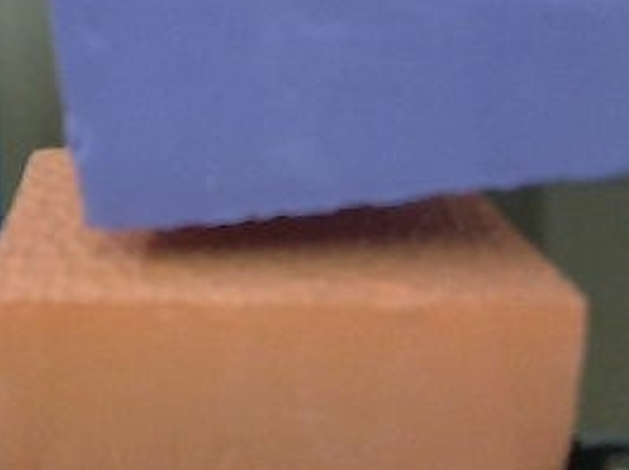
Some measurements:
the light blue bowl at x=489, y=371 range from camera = can't see any light blue bowl
the orange block at x=271, y=456 distance from lens = 11.5 cm
